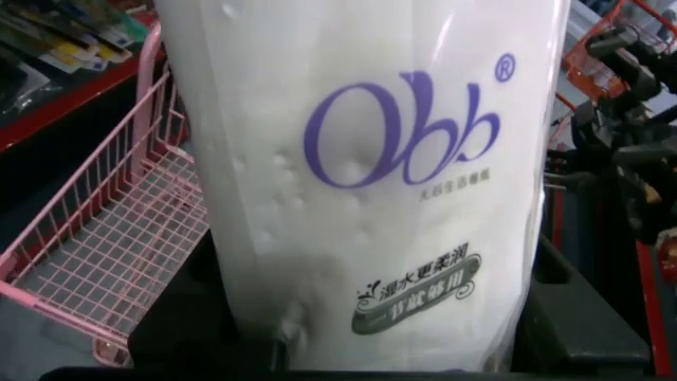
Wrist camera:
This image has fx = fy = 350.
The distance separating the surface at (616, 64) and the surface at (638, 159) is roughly 2.3 ft.
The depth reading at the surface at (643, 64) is 4.5 ft.
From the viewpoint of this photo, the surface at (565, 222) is 6.4 ft away.
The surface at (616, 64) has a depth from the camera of 4.5 ft.
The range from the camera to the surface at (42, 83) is 2.6 ft.
